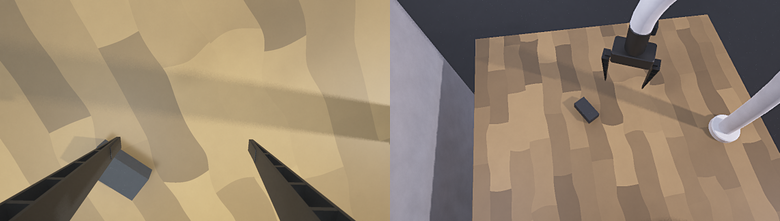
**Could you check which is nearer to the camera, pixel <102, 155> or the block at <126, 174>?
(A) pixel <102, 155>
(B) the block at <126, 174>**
(A)

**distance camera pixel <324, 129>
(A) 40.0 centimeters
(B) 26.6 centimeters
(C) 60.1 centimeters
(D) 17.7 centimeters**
(B)

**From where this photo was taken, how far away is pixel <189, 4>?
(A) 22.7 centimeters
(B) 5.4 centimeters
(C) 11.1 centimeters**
(A)

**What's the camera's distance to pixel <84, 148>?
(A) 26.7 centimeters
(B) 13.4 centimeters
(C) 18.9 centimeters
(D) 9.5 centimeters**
(A)

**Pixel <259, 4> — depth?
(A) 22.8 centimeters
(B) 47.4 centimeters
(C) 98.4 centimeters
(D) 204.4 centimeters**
(A)

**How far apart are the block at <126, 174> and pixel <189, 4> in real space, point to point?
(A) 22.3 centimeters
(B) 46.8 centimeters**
(A)

